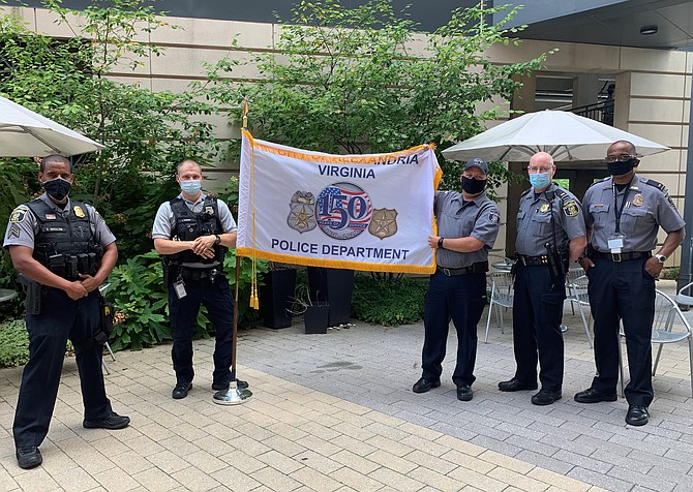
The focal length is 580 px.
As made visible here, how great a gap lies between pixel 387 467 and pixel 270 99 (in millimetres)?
6039

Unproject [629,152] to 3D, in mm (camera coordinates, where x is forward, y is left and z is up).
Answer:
(4598, -2233, 739)

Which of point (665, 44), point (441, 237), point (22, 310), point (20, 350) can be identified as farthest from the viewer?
point (665, 44)

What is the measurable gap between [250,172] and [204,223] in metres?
0.62

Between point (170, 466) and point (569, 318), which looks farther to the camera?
point (569, 318)

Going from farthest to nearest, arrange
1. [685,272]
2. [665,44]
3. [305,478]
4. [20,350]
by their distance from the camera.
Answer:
[665,44] > [685,272] > [20,350] > [305,478]

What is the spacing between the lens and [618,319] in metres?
4.84

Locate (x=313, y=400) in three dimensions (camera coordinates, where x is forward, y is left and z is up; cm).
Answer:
(515, 29, -137)

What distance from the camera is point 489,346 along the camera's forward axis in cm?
700

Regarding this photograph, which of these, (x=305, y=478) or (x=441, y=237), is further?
(x=441, y=237)

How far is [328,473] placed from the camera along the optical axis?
375 cm

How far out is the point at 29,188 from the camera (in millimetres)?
7758

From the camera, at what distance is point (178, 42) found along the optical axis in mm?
9250

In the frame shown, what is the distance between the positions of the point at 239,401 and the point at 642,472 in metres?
3.12

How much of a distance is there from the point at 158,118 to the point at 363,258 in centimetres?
411

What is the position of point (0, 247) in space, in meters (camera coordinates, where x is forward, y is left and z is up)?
(7.20, 4.28, -0.02)

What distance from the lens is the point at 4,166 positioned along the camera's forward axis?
6750 millimetres

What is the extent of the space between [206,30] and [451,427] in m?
7.54

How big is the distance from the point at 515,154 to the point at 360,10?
10.8ft

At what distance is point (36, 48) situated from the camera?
7727 millimetres

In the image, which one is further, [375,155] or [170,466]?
[375,155]

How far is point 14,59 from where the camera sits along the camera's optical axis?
7730 mm

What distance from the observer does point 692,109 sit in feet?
30.3
